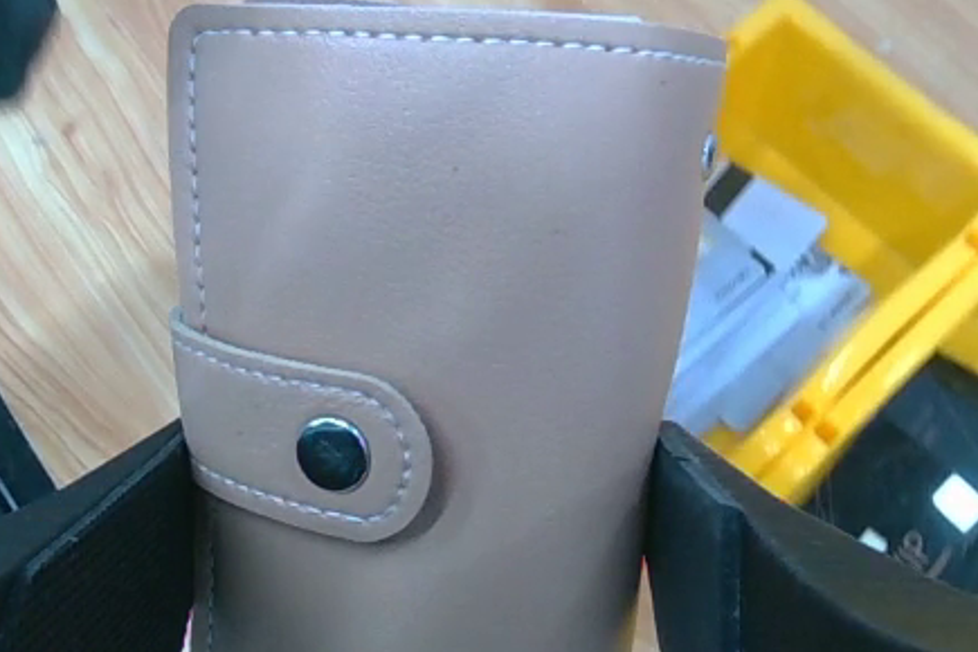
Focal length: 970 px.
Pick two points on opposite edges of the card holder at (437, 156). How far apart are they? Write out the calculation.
Real size ≈ 6.2 cm
Edge pixels: (181, 388), (658, 424)
Apparent size = √((658 − 181)² + (424 − 388)²) = 478 px
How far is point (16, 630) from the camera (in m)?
0.083
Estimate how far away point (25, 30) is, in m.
0.083
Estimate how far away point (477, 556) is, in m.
0.117
